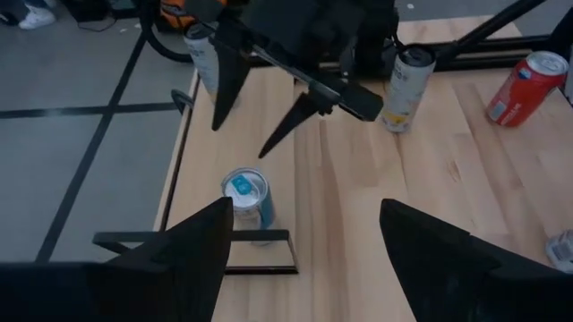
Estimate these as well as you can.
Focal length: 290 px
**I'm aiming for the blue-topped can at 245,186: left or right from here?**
My answer: left.

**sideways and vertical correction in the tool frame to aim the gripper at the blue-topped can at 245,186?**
You'd move 5.6 cm left and 7.3 cm down.

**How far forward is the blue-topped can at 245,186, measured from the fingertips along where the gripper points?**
Approximately 18.5 cm.

